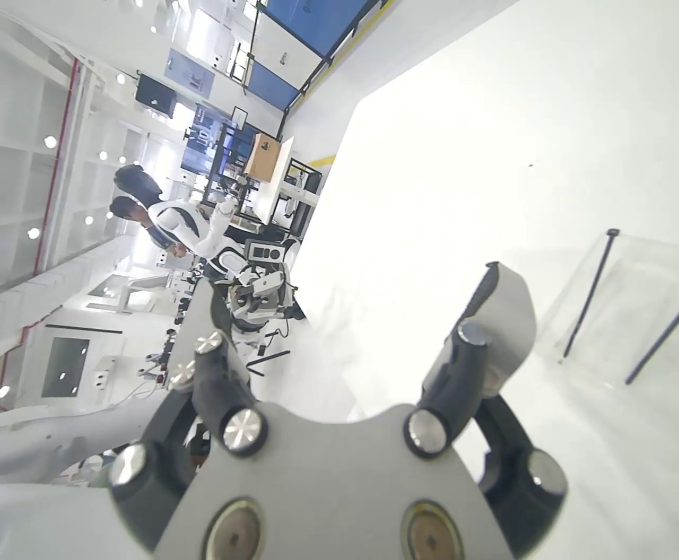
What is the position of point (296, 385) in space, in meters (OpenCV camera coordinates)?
(-0.529, 1.092, 2.099)

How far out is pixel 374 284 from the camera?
416 mm

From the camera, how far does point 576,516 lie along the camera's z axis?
0.513ft

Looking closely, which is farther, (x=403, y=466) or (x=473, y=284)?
(x=473, y=284)

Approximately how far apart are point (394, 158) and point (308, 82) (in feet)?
14.02

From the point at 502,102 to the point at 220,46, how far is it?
17.606ft

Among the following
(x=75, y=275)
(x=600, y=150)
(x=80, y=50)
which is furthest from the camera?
(x=75, y=275)

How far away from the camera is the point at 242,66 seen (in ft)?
12.84

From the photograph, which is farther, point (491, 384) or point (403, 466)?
point (491, 384)

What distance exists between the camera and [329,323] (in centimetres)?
51.5

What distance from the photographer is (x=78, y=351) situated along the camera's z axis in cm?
302.8

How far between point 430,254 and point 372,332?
16.1 centimetres

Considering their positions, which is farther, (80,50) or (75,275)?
(75,275)

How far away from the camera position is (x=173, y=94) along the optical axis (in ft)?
11.46

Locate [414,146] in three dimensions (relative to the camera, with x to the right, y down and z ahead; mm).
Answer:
(103, -204, 410)

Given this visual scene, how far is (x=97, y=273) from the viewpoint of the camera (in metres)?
3.66

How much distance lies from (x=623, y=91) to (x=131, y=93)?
5457 millimetres

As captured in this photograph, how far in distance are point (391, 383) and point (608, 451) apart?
213 millimetres

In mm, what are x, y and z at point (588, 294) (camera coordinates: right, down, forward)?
(180, 24, 182)

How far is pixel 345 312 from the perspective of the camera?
47.5cm

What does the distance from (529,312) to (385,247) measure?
33.5 centimetres

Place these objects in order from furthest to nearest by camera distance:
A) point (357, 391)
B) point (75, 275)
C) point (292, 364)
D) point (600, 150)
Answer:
1. point (75, 275)
2. point (292, 364)
3. point (357, 391)
4. point (600, 150)

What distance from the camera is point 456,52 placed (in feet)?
1.21
